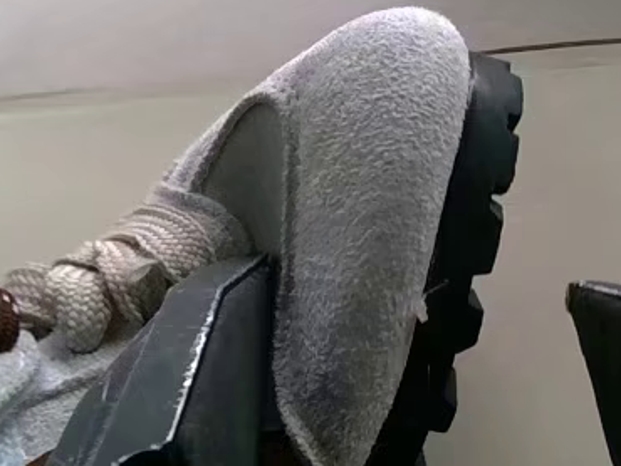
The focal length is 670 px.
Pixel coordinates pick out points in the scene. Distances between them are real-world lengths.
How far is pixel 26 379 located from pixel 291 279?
38 millimetres

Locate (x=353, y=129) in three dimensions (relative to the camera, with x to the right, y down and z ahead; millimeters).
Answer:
(6, -15, 95)

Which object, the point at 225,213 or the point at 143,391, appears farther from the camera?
the point at 225,213

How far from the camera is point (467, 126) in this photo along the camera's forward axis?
0.353ft

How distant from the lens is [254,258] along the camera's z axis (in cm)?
9.5

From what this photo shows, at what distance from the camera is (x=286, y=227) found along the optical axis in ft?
0.329

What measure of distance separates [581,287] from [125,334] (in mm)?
67

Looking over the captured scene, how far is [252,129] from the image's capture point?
0.354 ft

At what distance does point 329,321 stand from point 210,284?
0.058ft

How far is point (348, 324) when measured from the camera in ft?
0.295

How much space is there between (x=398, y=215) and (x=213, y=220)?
3.5cm

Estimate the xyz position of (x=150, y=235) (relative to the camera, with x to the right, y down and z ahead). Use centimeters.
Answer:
(-2.5, 0.1, 10.9)

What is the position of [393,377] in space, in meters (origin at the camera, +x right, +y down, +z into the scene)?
(0.012, 0.020, 0.091)

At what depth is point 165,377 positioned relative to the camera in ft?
0.219

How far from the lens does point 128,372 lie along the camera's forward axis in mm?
69

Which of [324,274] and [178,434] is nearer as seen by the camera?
[178,434]

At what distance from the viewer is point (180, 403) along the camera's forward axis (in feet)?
0.207

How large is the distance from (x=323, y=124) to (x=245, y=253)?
0.076 feet

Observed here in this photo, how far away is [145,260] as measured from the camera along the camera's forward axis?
0.105 metres

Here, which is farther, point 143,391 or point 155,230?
point 155,230

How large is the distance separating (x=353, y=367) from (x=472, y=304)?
0.065 feet
